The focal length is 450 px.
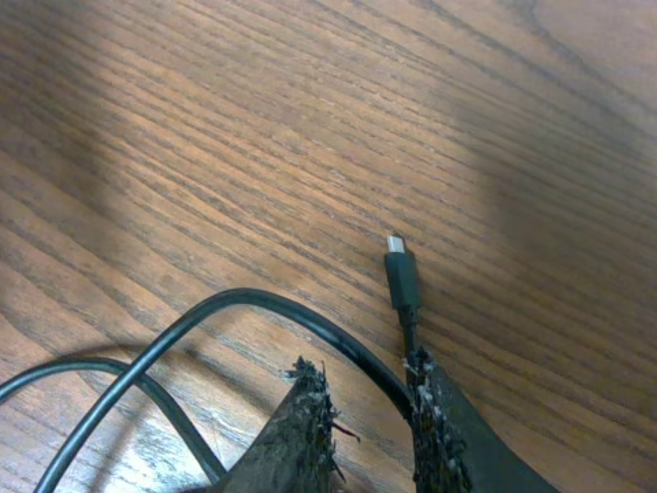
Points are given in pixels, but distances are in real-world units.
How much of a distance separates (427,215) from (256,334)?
80 millimetres

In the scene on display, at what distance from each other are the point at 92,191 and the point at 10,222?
1.24 inches

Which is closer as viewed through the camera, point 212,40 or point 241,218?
point 241,218

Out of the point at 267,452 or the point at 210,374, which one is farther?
the point at 210,374

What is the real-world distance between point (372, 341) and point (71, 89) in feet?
0.53

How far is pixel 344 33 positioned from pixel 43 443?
7.72 inches

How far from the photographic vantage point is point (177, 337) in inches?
6.36

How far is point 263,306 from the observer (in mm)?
165

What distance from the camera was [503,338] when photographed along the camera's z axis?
0.16 meters

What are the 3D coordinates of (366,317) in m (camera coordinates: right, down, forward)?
(0.014, 0.026, 0.164)

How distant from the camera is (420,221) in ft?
0.57

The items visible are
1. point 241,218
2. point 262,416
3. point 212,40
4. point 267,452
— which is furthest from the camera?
point 212,40

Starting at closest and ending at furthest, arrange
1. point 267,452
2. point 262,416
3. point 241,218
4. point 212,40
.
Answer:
point 267,452 < point 262,416 < point 241,218 < point 212,40

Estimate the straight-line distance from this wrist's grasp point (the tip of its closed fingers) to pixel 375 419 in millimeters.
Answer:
65

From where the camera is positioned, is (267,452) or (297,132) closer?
(267,452)

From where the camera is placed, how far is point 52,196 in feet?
0.59

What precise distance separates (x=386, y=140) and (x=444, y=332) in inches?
3.19

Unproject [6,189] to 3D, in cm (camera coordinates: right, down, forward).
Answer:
(-12.5, -2.2, 18.0)

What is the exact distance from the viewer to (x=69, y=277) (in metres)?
0.17

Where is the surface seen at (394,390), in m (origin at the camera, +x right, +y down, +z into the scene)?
(0.023, 0.050, 0.154)

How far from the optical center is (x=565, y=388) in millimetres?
155

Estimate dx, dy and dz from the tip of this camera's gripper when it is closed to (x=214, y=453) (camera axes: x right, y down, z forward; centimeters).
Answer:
(-4.5, 3.5, 5.7)

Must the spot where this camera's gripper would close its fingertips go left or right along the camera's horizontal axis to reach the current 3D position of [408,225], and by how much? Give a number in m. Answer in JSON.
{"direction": "right", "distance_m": 0.025}

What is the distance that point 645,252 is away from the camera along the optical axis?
168 mm

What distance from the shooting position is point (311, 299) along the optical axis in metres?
0.17

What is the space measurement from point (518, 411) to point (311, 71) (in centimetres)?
15.9

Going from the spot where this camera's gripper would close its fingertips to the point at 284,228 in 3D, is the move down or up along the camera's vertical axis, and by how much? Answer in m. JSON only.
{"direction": "up", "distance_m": 0.042}
